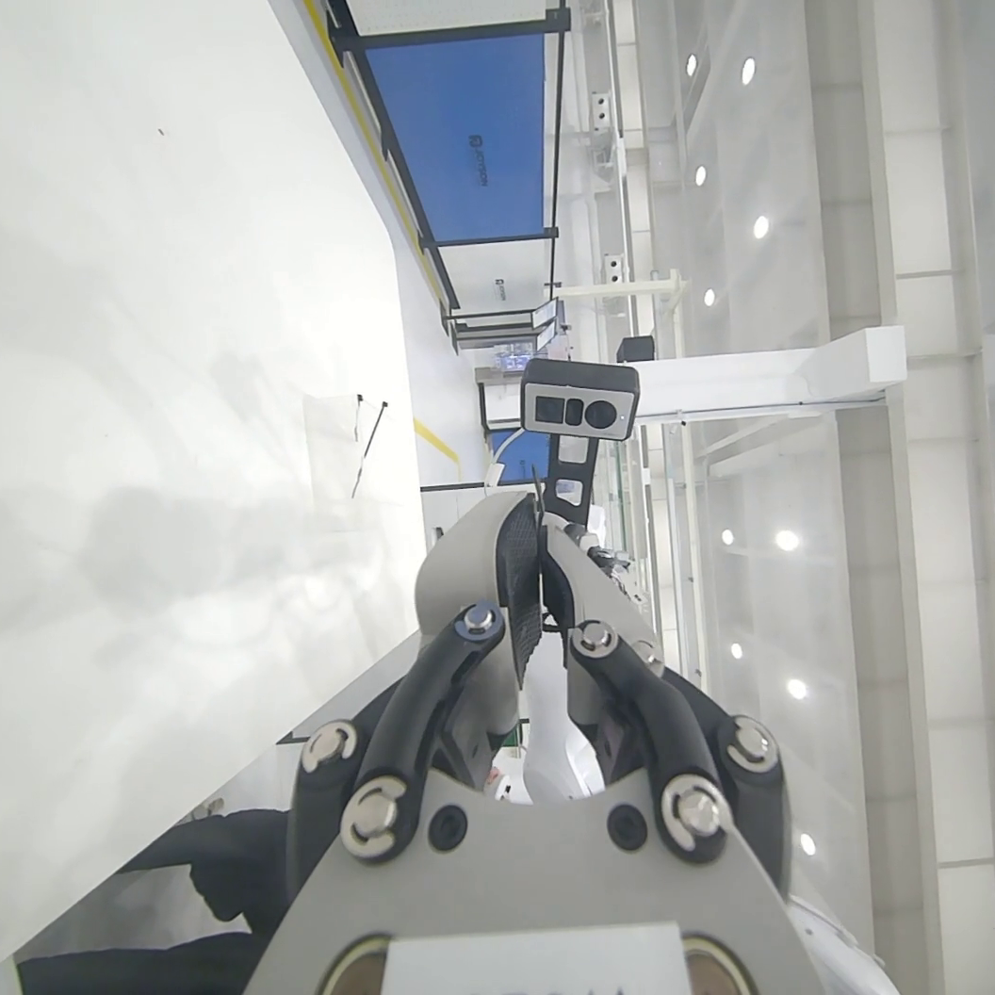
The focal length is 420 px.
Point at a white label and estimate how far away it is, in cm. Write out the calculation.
Pixel: (609, 958)
Opposite edges: (387, 959), (683, 959)
Apparent span = 683 - 387 = 296 px
Actual span ≈ 3.4 cm
Distance = focal length · actual span / apparent span = 420 · 3.4 / 296 = 4.8 cm
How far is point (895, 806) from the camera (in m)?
2.794
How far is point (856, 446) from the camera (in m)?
2.950
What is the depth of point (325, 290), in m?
0.412
